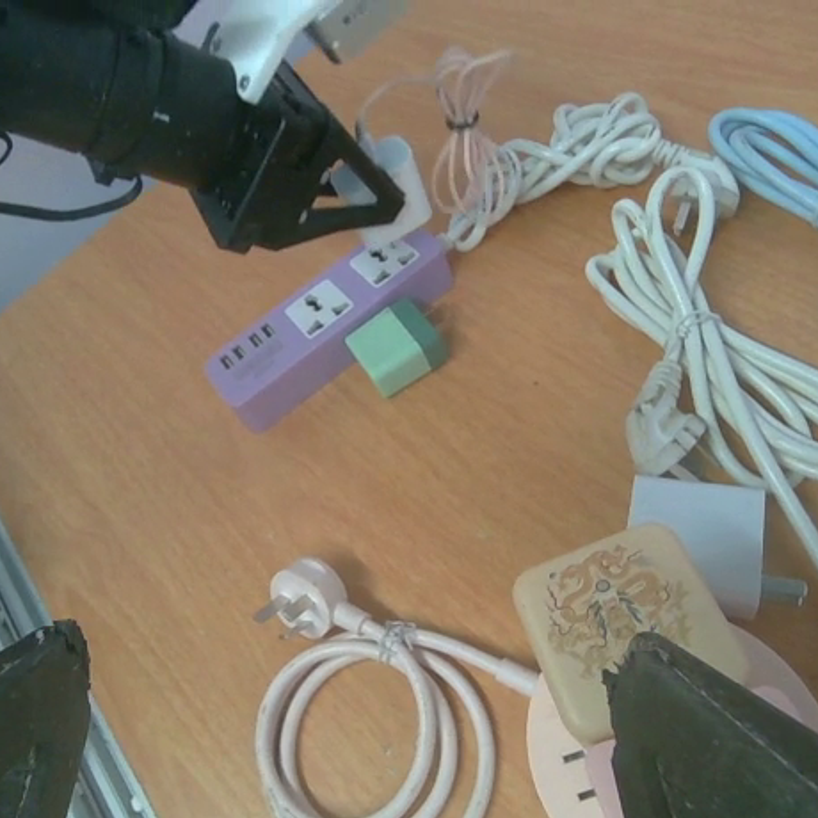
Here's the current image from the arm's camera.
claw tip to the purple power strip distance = 321 mm
